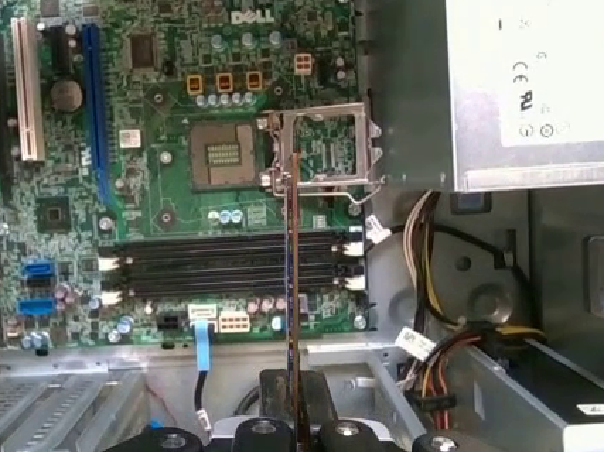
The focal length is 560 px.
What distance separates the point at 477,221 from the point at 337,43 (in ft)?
0.474

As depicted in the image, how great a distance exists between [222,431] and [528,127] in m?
0.158

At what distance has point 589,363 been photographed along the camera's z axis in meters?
0.297

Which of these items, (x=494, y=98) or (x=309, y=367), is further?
(x=309, y=367)

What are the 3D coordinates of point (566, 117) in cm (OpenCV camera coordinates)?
(9.7, -4.0, 21.4)

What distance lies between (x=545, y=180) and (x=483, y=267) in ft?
0.546

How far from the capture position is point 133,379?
35.0cm

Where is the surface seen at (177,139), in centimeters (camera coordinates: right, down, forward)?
(-7.8, -5.4, 34.3)

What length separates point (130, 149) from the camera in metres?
0.342

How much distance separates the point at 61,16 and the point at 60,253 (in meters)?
0.149

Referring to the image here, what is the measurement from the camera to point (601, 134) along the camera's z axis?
215mm

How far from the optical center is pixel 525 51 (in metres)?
0.210

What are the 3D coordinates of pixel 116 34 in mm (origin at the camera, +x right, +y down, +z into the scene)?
(-115, -119, 335)

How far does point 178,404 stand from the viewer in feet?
1.225

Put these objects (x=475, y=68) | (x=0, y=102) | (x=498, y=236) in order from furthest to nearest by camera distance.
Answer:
(x=498, y=236), (x=0, y=102), (x=475, y=68)

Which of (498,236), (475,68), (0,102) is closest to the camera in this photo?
(475,68)

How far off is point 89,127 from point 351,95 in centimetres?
16.2

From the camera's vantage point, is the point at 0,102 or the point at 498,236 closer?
the point at 0,102

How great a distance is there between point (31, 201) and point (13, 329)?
83 millimetres

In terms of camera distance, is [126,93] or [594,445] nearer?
[594,445]

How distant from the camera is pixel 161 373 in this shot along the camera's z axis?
1.216 ft

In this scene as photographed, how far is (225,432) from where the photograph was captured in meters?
0.120

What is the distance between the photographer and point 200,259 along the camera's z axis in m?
0.345
